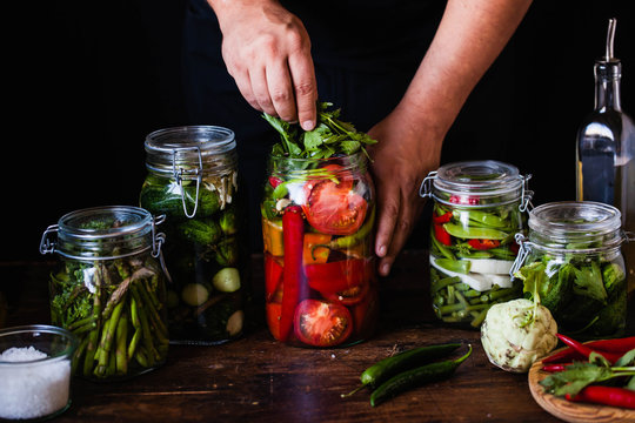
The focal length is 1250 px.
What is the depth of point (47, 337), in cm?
109.9
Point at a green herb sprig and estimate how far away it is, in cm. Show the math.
Location: (319, 136)
Opposite edges: (280, 136), (376, 141)
Size in the image = sqrt((376 - 280)**2 + (141 - 136)**2) = 96 px
True size ~ 8.9 cm
Depth = focal length * true size / size in the image = 1250 * 8.9 / 96 = 115.9 cm
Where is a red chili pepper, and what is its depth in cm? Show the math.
Location: (292, 267)
Opposite edges: (285, 340), (295, 206)
Size in the image = sqrt((295 - 285)**2 + (340 - 206)**2) = 134 px
True size ~ 12.3 cm
Depth = focal length * true size / size in the image = 1250 * 12.3 / 134 = 114.7 cm
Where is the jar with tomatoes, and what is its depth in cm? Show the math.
Location: (320, 249)
Opposite edges: (318, 160), (322, 346)
Size in the image = sqrt((322 - 318)**2 + (346 - 160)**2) = 186 px
True size ~ 17.1 cm
Depth = focal length * true size / size in the image = 1250 * 17.1 / 186 = 114.9 cm
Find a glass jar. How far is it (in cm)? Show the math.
Location: (199, 229)
Opposite edges: (187, 128), (213, 342)
Size in the image = sqrt((213 - 187)**2 + (342 - 128)**2) = 216 px
True size ~ 20.0 cm
Depth = focal length * true size / size in the image = 1250 * 20.0 / 216 = 115.7 cm
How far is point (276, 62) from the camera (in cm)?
113.9
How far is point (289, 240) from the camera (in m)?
1.137
